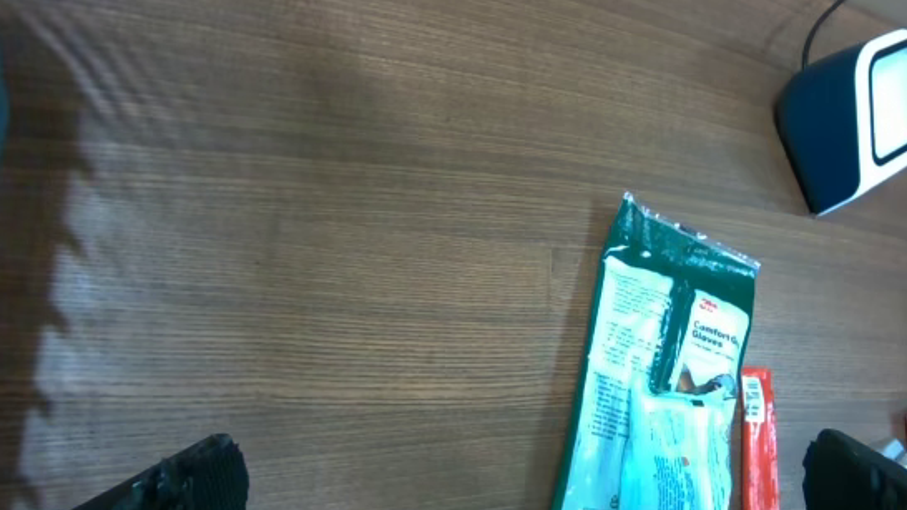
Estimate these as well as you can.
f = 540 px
Suppose the robot wants the barcode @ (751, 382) dead centre in its view. Should it rotate the camera left or right? Answer: Right
After applying np.flipud to the image, which would appear lower, the barcode or the packet @ (645, 477)? Answer: The barcode
Of two statements, 'the packet @ (645, 477) is left of the centre' and 'the packet @ (645, 477) is right of the centre', which is true, the first or the second? Answer: The second
Which of the packet @ (645, 477) or the barcode sits with a smaller gap to the image's lower border? Answer: The packet
